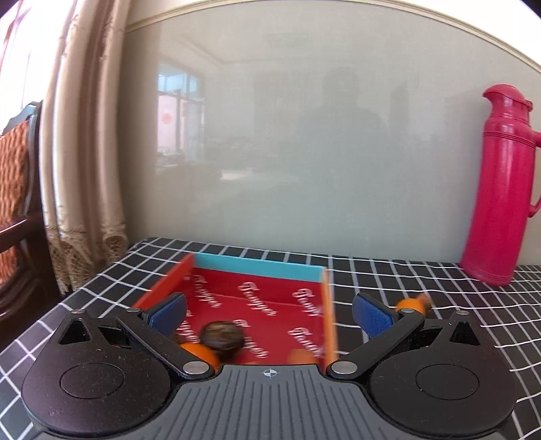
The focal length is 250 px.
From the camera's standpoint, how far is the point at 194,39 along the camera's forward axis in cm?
40.9

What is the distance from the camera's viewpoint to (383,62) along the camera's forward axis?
1.203 feet

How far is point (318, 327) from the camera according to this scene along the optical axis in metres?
0.269

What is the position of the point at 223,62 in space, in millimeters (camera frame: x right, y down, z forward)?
(-95, -346, 420)

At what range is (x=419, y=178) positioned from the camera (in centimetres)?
42.3

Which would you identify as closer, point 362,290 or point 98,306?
point 98,306

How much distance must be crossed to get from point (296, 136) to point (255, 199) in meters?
0.145

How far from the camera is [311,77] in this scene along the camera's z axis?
1.327 ft

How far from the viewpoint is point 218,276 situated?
0.313 meters

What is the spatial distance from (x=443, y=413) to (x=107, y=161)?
1.976ft

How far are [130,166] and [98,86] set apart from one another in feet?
0.705

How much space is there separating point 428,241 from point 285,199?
31.3 centimetres

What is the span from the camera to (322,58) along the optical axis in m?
0.388

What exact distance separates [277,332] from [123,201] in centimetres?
51.1

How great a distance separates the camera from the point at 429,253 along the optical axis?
459 mm

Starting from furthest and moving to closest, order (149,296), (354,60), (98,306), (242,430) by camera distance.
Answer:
(354,60) > (98,306) > (149,296) > (242,430)

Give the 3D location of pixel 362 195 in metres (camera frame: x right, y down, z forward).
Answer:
(0.176, -0.073, 0.456)

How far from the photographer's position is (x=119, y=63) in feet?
1.272

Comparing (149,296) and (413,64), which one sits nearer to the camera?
(149,296)

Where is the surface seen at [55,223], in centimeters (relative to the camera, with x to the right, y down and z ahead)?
(-47.9, -2.2, 41.0)

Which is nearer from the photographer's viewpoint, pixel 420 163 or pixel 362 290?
pixel 362 290

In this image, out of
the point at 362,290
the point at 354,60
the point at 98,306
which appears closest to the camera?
the point at 98,306

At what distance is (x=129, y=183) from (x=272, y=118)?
1.212 ft
